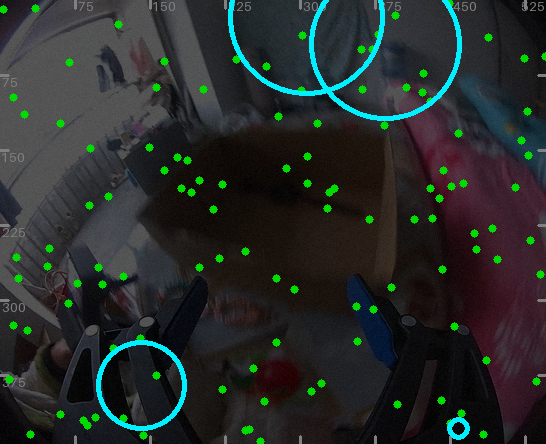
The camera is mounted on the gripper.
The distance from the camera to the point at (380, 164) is 27.7 cm.
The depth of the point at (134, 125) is 137.1 cm.
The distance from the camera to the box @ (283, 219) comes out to 33.2 cm.
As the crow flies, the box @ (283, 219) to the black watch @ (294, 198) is 4.1 cm.
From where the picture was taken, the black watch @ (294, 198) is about 34.7 cm away.
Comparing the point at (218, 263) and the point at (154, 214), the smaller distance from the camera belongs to the point at (218, 263).
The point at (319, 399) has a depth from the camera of 15.8 cm.
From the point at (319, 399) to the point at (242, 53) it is 226.0 cm.
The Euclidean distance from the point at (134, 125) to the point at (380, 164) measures 195.8 cm.
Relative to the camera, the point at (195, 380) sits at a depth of 19.1 cm.
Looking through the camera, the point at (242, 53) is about 148.1 cm away.
